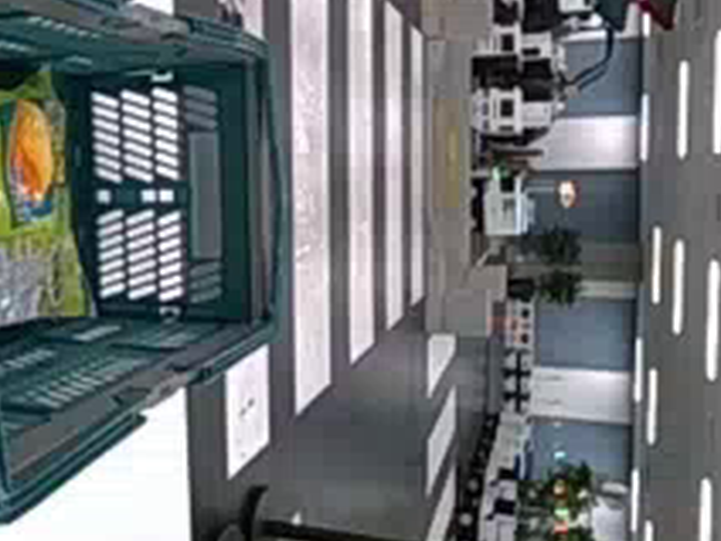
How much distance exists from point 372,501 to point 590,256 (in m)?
10.316

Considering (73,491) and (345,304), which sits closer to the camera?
(73,491)

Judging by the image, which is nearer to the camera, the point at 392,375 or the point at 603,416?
the point at 392,375

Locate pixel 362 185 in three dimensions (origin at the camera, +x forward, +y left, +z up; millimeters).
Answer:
(4438, 4, 512)

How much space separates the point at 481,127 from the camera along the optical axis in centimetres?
919.4

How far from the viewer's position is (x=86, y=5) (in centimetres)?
29.3

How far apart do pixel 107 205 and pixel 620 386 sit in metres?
14.915

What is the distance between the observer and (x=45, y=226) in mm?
433

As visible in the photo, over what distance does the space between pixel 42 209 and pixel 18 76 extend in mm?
93

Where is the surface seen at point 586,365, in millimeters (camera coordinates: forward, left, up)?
(14649, -4153, -1763)

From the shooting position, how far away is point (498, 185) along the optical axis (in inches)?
362.54

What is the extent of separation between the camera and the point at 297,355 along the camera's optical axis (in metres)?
3.401

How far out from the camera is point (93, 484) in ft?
1.889

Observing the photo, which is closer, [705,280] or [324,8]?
[324,8]

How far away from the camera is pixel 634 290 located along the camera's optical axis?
562.00 inches

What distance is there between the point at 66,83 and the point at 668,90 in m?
12.187

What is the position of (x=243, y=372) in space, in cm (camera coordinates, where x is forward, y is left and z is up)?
(278.6, 45.1, -38.6)

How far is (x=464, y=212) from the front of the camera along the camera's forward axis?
766.4 centimetres

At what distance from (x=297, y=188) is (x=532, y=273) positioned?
11.408 meters

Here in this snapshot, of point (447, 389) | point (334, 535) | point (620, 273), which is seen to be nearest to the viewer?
point (334, 535)

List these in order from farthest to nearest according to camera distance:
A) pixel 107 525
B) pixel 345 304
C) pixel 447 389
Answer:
pixel 447 389, pixel 345 304, pixel 107 525

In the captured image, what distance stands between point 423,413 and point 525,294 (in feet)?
26.055

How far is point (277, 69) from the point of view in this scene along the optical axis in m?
2.997
